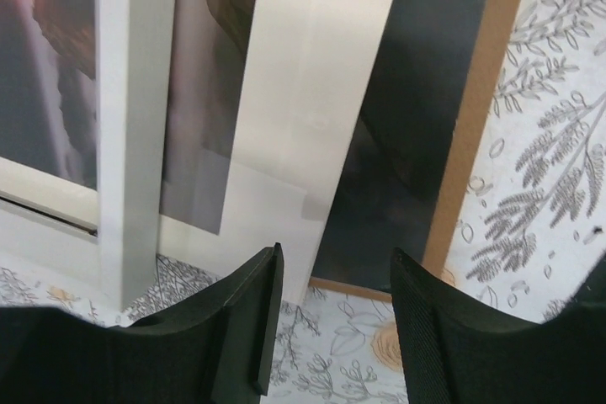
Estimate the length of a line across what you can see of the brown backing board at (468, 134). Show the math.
Physical size: about 1.1 cm
Opposite edges: (453, 131), (480, 138)
Size in the image = sqrt((480 - 453)^2 + (138 - 131)^2) = 28 px
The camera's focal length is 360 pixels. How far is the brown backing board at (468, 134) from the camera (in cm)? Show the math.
Depth = focal length * physical size / size in the image = 360 * 1.1 / 28 = 14.1 cm
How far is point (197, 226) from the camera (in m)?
0.185
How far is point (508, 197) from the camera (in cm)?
15.2
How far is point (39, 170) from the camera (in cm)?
19.1
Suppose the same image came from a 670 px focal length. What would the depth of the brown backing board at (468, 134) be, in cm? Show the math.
Depth = focal length * physical size / size in the image = 670 * 1.1 / 28 = 26.3 cm
